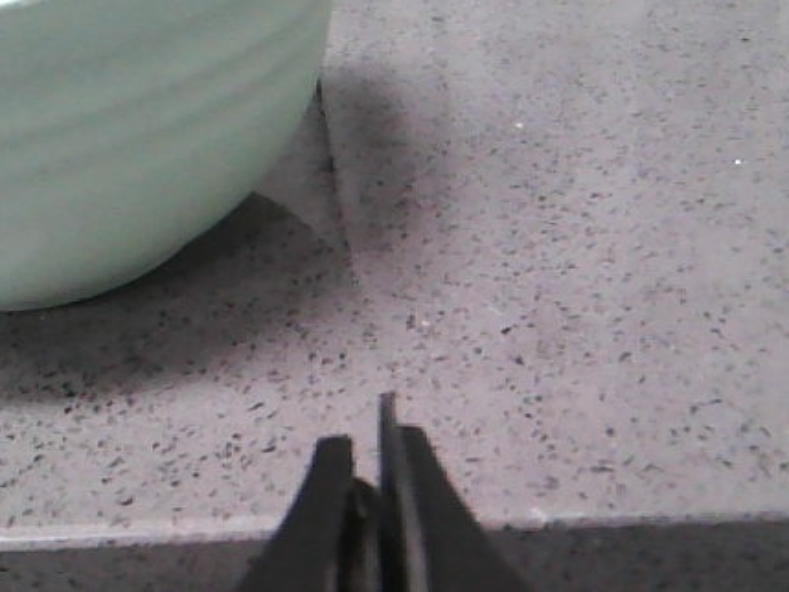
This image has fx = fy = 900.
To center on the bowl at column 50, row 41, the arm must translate left.
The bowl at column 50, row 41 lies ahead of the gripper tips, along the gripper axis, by 6.7 cm.
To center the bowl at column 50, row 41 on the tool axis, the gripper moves 5.8 cm left and 4.9 cm up.
